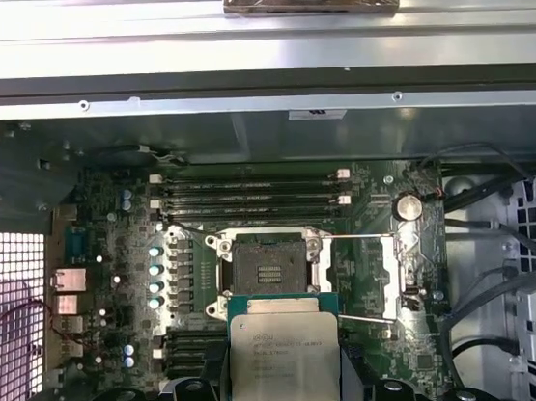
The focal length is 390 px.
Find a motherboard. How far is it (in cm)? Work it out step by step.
Location: (171, 241)
Opposite edges: (61, 279), (445, 279)
Size in the image = 445 - 61 = 384 px
True size ~ 29.5 cm
Depth = focal length * true size / size in the image = 390 * 29.5 / 384 = 30.0 cm
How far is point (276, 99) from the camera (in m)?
0.167
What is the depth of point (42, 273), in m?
0.274
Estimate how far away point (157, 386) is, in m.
0.302
